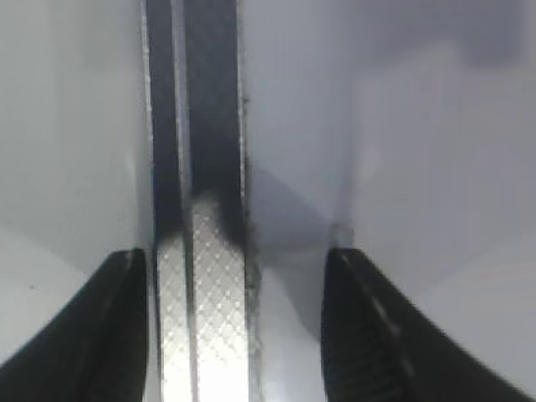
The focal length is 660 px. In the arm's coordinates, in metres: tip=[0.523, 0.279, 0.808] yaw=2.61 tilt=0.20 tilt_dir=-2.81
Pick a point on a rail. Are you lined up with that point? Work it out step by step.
Rail: at (202, 360)
Spot straight below the gripper: (235, 297)
Gap right in the picture ≈ -0.006 m
Gap up in the picture ≈ -0.011 m
Picture right, in the arm's axes = (cos(yaw), sin(yaw)) = (cos(2.61), sin(2.61)) = (-0.862, 0.507)
Picture up, in the arm's axes = (-sin(yaw), cos(yaw)) = (-0.507, -0.862)
Move = gap right · picture right + gap up · picture up = -0.006 · (-0.862, 0.507) + (-0.011) · (-0.507, -0.862) = (0.011, 0.006) m
Goal = tip + move = (0.523, 0.279) + (0.011, 0.006) = (0.534, 0.285) m
Length of the move = √(0.011² + 0.006²) = 0.013 m
Lined up (within 0.02 m)? 0.013 < 0.02, so yes
